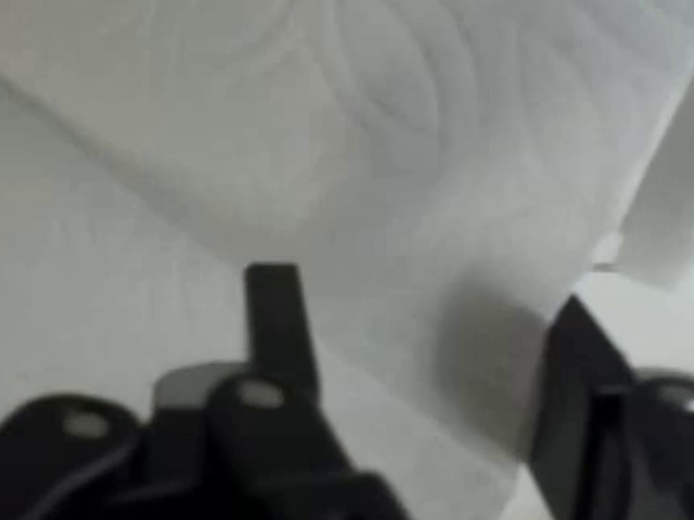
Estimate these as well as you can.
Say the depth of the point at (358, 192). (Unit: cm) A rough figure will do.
It's 17 centimeters away.
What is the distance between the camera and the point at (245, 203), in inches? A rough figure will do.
About 7 inches from the camera.
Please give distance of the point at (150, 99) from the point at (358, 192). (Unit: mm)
Best guess: 38 millimeters.
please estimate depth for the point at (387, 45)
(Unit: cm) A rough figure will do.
Looks like 16 centimeters.
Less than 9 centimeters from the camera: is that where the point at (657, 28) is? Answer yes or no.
no
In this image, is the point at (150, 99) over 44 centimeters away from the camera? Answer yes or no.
no
